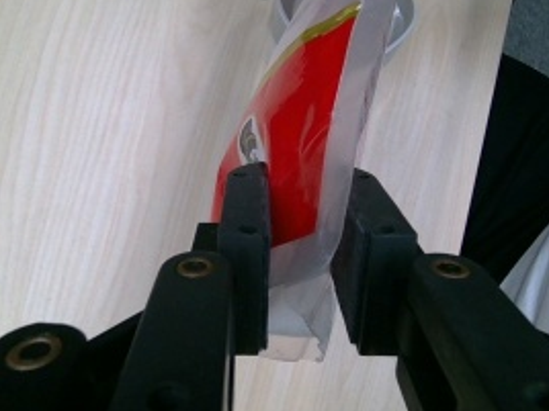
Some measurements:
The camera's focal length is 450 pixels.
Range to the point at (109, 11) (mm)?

about 362 millimetres

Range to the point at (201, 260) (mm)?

about 78 millimetres

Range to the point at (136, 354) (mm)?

about 57 millimetres

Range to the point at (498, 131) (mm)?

about 440 millimetres

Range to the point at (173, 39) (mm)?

about 362 millimetres

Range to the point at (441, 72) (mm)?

about 369 millimetres

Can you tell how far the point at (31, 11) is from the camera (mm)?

about 360 millimetres

